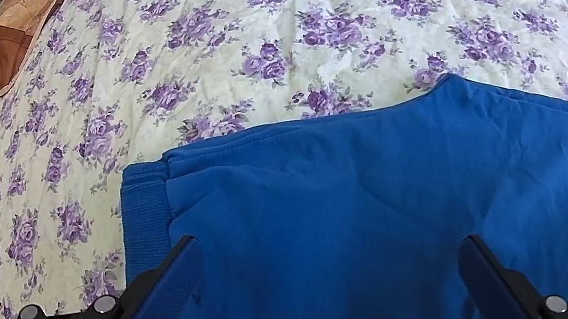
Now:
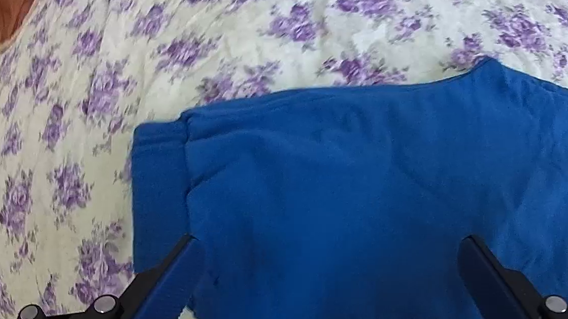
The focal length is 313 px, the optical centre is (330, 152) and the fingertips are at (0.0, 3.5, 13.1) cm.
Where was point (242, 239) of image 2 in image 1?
[221, 263]
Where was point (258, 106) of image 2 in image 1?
[229, 143]
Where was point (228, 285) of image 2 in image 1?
[212, 305]
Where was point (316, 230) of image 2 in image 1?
[288, 251]
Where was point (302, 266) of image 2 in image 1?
[277, 284]
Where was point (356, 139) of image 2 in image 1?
[320, 166]
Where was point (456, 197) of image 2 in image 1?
[421, 211]
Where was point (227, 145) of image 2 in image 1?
[201, 180]
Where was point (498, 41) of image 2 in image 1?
[463, 56]
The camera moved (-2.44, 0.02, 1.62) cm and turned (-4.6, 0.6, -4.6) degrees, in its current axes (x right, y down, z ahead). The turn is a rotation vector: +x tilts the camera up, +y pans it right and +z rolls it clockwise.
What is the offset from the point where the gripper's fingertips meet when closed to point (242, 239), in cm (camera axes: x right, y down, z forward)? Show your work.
In image 1: (221, 263)
Lens distortion: too large to triangulate
Depth ≈ 14.8 cm
Right of the camera ≈ -4.4 cm
Down from the camera ≈ 4.4 cm
From the fingertips = (right, down, depth) - fingertips = (-4.4, 4.4, 14.8) - (0.0, 3.5, 13.1) = (-4.4, 0.9, 1.7) cm
Between the fingers? maybe
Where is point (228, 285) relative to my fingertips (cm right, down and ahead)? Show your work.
In image 1: (212, 305)
Lens distortion: too large to triangulate
Depth ≈ 14.2 cm
Right of the camera ≈ -5.2 cm
Down from the camera ≈ 6.8 cm
From the fingertips = (right, down, depth) - fingertips = (-5.2, 6.8, 14.2) - (0.0, 3.5, 13.1) = (-5.2, 3.3, 1.1) cm
Between the fingers? no
